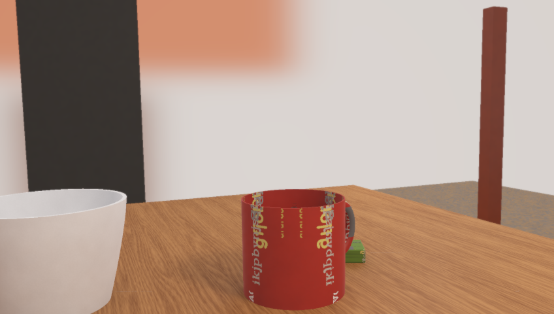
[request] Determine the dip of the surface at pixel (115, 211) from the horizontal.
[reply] 84°
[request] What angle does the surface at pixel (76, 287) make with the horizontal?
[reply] 77°
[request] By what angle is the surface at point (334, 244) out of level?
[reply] 90°
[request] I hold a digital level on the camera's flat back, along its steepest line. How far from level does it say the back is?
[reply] 84°
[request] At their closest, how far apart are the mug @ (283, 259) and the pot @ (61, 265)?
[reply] 96 millimetres
